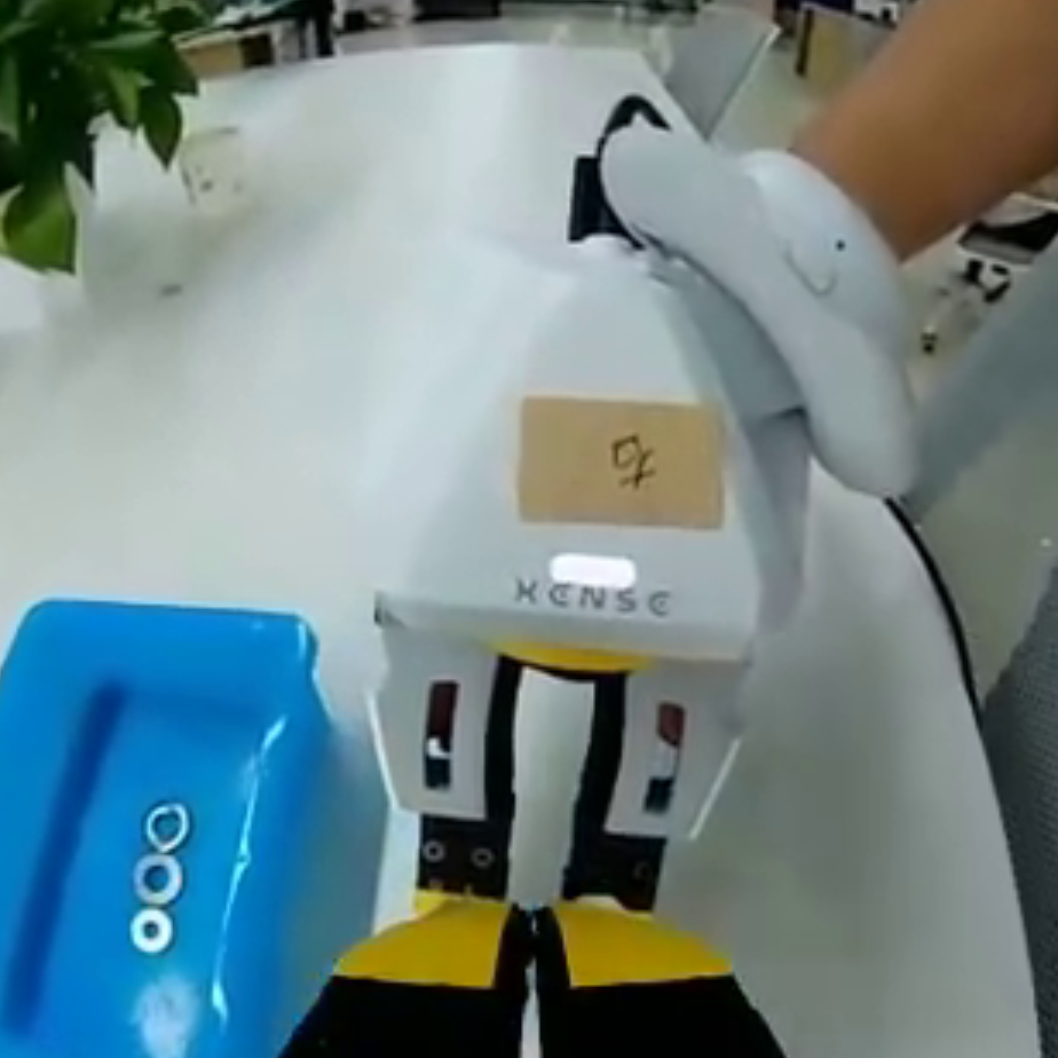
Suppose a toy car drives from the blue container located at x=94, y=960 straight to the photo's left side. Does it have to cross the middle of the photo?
No

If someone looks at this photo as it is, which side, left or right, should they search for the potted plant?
Left

